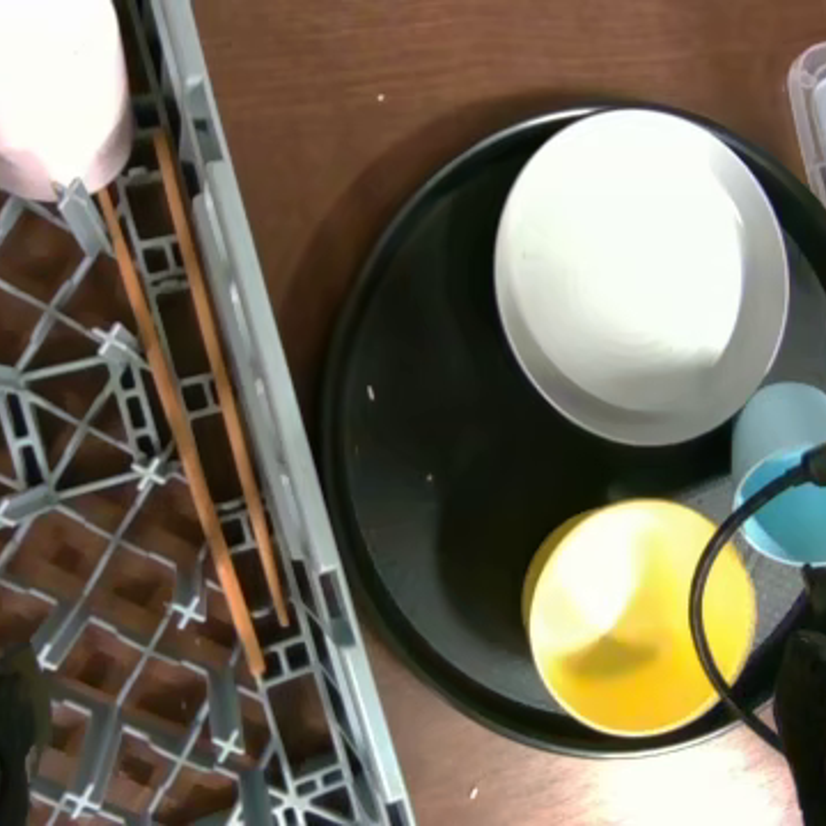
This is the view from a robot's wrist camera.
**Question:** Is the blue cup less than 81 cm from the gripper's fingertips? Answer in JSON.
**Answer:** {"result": true}

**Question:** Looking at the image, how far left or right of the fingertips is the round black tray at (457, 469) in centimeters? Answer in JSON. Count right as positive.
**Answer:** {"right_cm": 2.2}

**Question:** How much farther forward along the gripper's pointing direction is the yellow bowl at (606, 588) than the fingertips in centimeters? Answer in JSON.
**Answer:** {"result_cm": 24.7}

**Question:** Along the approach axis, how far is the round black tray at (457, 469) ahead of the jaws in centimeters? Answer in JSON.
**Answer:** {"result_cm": 27.7}

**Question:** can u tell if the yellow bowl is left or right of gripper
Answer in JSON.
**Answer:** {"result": "right"}

